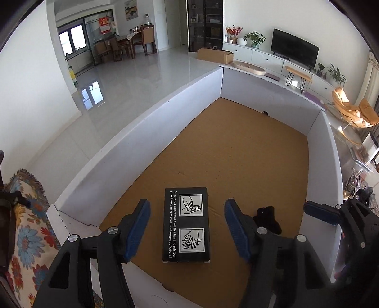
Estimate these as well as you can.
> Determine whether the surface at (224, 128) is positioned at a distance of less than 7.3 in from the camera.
no
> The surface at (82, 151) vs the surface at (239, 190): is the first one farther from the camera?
yes
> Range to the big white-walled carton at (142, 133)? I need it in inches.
Its depth is about 7.8 in.
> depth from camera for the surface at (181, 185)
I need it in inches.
That's 9.0 in.
